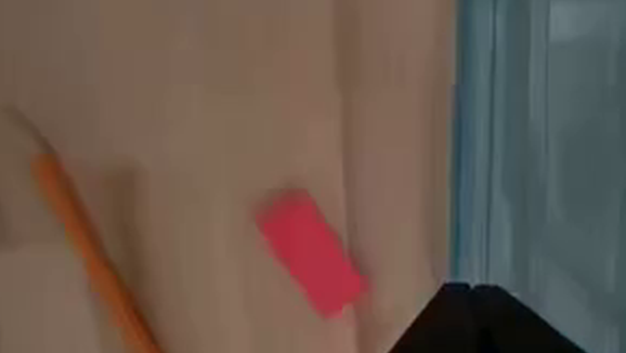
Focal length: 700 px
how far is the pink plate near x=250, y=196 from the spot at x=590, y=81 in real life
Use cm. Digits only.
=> Pink plate not found.
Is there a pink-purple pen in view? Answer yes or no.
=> No.
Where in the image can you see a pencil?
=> x=113, y=302
